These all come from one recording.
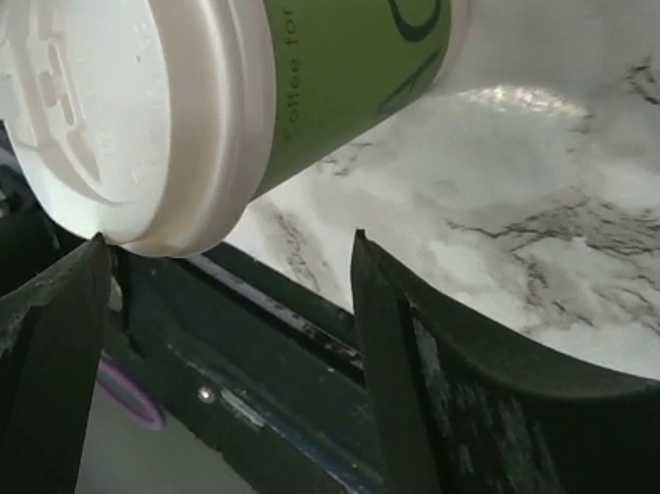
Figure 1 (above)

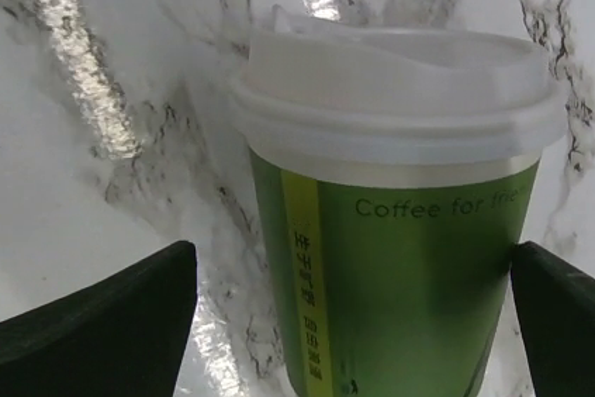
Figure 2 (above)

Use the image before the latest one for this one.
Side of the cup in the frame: left.
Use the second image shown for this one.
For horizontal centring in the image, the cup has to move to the left.
